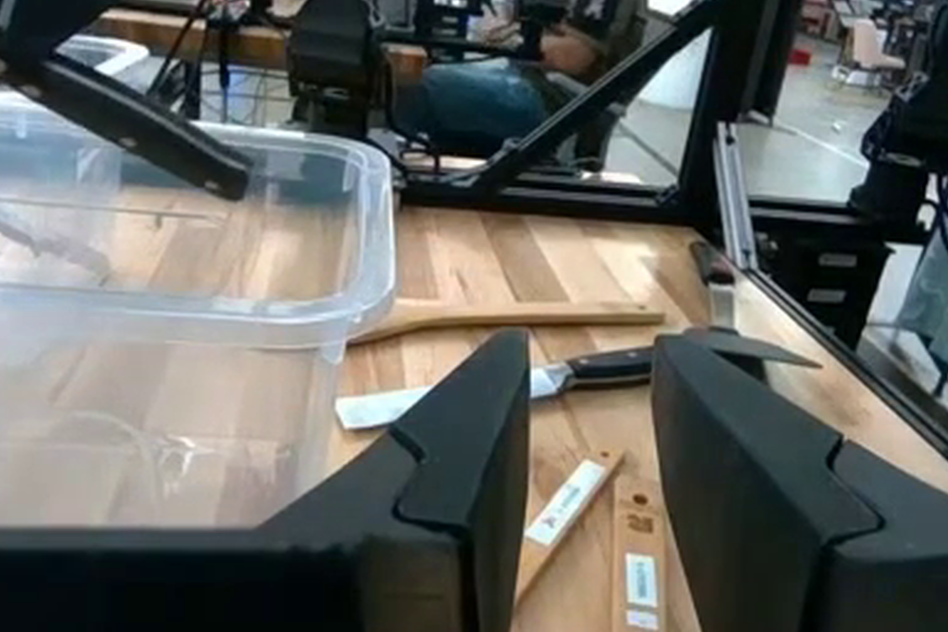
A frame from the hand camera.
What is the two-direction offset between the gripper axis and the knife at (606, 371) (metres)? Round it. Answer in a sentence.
It's 0.04 m to the right and 0.19 m down in the gripper's frame.
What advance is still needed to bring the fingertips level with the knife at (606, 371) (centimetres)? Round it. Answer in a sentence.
The gripper's remaining advance to be level with the knife at (606, 371) is 35 cm.
